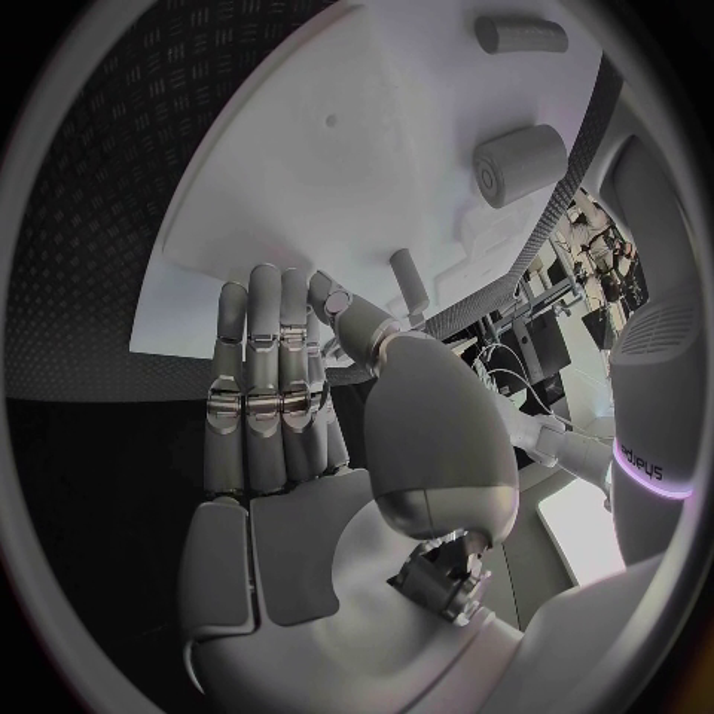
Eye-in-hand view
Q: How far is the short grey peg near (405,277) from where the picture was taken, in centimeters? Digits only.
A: 13
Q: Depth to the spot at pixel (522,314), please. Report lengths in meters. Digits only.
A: 0.95
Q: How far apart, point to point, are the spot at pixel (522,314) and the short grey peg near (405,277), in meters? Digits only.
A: 1.32
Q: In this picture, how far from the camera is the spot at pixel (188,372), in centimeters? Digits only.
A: 19
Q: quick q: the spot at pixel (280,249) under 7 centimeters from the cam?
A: no
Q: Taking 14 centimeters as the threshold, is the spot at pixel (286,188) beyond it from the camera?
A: no
